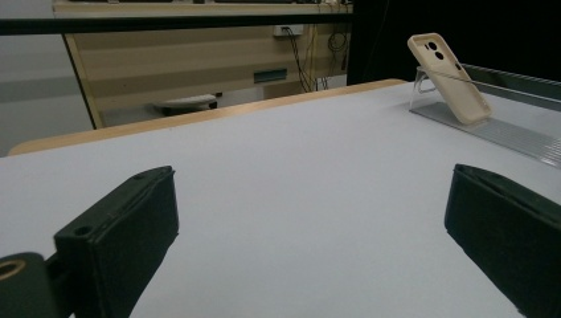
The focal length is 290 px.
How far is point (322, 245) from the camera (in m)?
0.22
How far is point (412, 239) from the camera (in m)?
0.23
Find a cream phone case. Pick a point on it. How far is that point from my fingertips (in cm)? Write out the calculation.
Where the fingertips would meet: at (305, 178), depth: about 11.4 cm
Cream phone case: at (469, 105), depth: about 44.7 cm
Ahead = object depth - fingertip depth = 44.7 - 11.4 = 33.3 cm
Right of the fingertips: about 28.5 cm
Down from the fingertips: about -9.2 cm
Straight-line distance = sqrt(ahead^2 + right^2 + down^2) = sqrt(33.3^2 + 28.5^2 + (-9.2)^2) = 44.8 cm
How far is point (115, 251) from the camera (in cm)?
6.2
